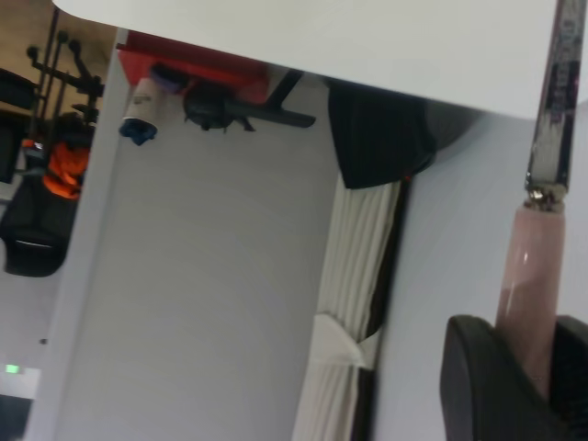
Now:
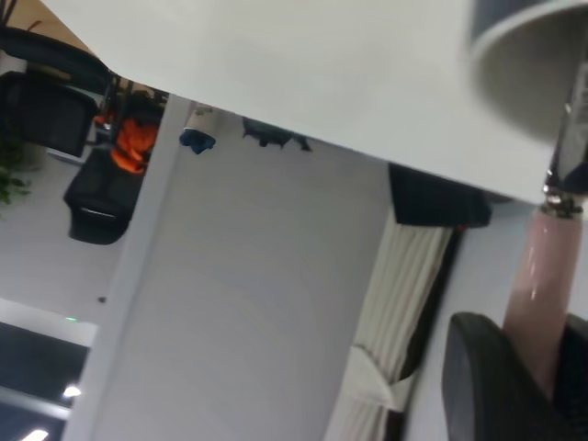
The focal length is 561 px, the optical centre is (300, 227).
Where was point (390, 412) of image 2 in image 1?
[360, 370]
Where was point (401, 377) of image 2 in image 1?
[367, 334]
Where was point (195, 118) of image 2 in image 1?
[134, 108]
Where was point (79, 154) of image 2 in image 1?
[9, 183]
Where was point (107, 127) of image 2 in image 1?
[39, 147]
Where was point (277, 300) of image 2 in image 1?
[235, 283]
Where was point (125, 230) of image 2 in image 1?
[64, 256]
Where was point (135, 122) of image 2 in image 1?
[66, 145]
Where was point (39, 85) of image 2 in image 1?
out of view
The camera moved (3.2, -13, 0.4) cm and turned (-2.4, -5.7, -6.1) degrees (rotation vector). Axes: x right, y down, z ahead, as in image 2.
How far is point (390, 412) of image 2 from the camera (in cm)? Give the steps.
Match in image 1: (360, 370)
Lens distortion: small
Corrected for the turn = (360, 370) rotated by (2.4, 5.7, 6.1) degrees = (402, 356)
Shift in y = 356 − 412 = -56 px
Pixels from centre = 356 − 227 = 129 px
Depth = (focal length × move down − pixels from centre × move ahead) / shift = (561 × (-13) − 129 × 0.4) / (-56) = (-7293 − 51.6) / (-56) = -7344.6 / (-56) = 131.2 cm
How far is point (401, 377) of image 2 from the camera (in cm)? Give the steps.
Match in image 1: (367, 334)
Lens distortion: small
Corrected for the turn = (367, 334) rotated by (2.4, 5.7, 6.1) degrees = (413, 321)
Shift in y = 321 − 377 = -56 px
Pixels from centre = 321 − 227 = 94 px
Depth = (focal length × move down − pixels from centre × move ahead) / shift = (561 × (-13) − 94 × 0.4) / (-56) = (-7293 − 37.6) / (-56) = -7330.6 / (-56) = 130.9 cm
